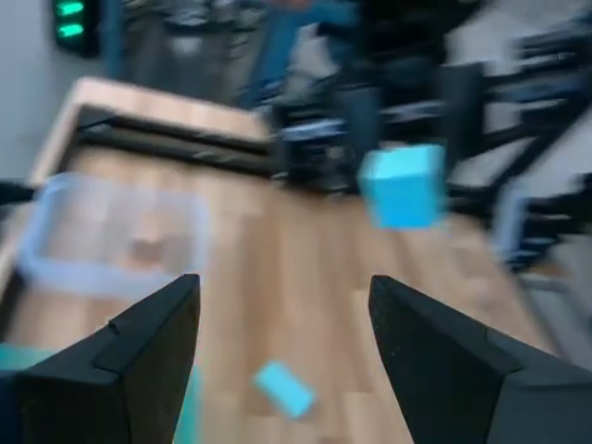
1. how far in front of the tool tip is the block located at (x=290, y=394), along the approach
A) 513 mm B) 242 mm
B
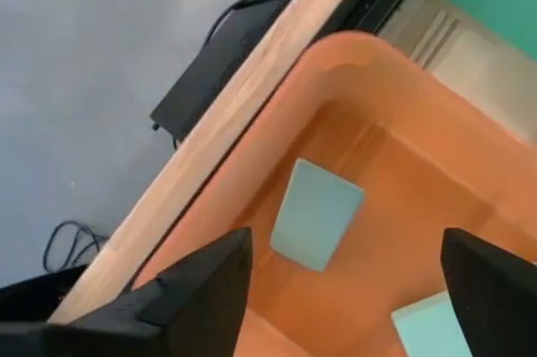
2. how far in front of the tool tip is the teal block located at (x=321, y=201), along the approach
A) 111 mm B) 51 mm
B
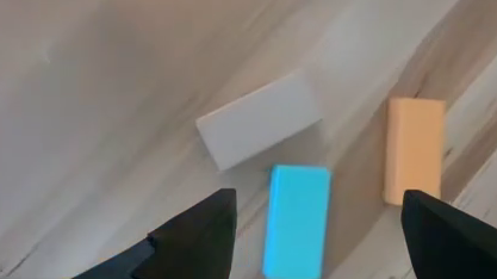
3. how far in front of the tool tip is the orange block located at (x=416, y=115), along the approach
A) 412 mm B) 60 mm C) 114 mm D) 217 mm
C
